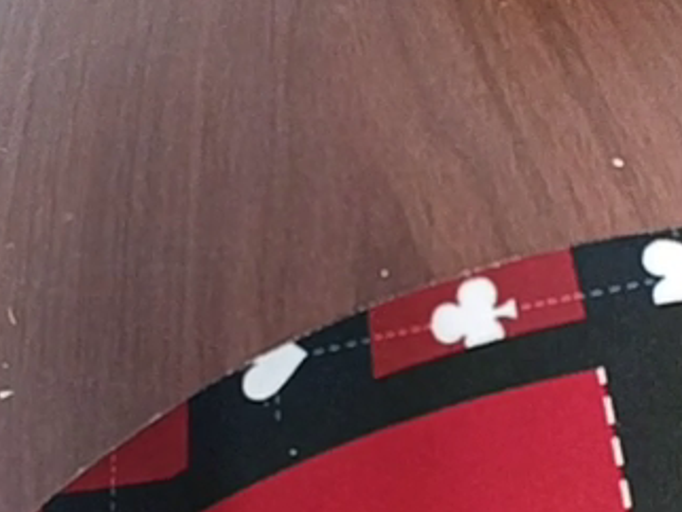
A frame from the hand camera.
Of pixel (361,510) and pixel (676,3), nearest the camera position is pixel (361,510).
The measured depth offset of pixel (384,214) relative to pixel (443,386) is 2.7 centimeters.
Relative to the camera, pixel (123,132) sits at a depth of 20.6 centimeters.
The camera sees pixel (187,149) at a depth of 19.1 centimeters.
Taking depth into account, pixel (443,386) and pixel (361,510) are 2.8 centimeters apart.
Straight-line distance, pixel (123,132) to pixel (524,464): 15.1 centimeters.
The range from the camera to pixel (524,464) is 11.7 centimeters.
